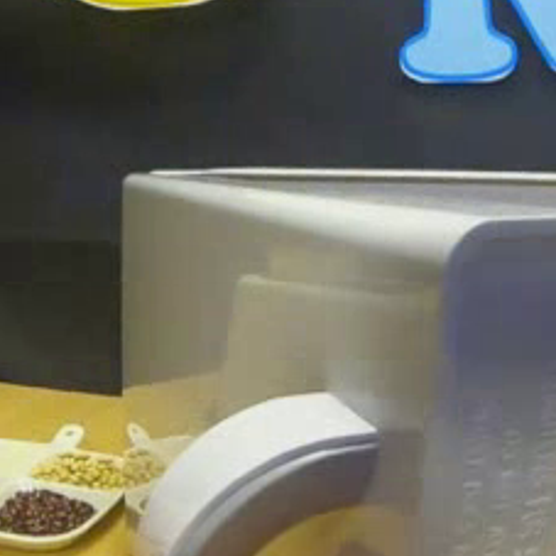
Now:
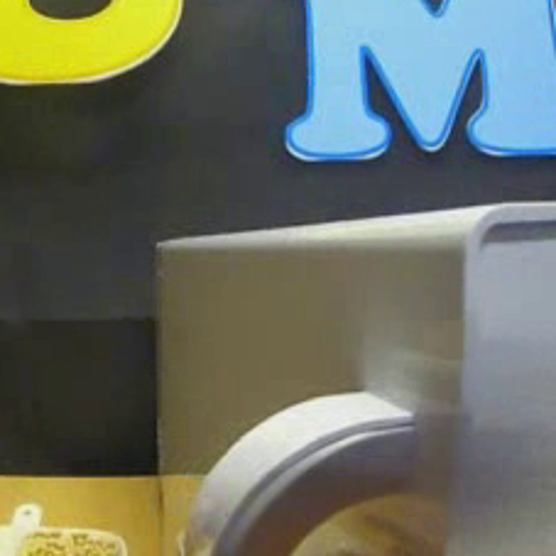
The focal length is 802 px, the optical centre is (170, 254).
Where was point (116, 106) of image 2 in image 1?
[229, 28]
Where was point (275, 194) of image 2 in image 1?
[393, 117]
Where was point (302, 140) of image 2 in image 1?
[418, 61]
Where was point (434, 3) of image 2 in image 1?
out of view
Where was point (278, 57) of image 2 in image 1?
out of view
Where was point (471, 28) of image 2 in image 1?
out of view
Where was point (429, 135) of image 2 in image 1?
out of view
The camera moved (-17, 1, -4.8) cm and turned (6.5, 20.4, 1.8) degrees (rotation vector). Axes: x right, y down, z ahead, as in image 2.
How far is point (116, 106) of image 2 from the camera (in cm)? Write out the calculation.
Match in image 1: (229, 28)
Lens distortion: too large to triangulate
Depth ≈ 79.7 cm
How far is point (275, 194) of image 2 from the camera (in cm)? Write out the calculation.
Match in image 1: (393, 117)
Lens distortion: too large to triangulate
Depth ≈ 79.3 cm
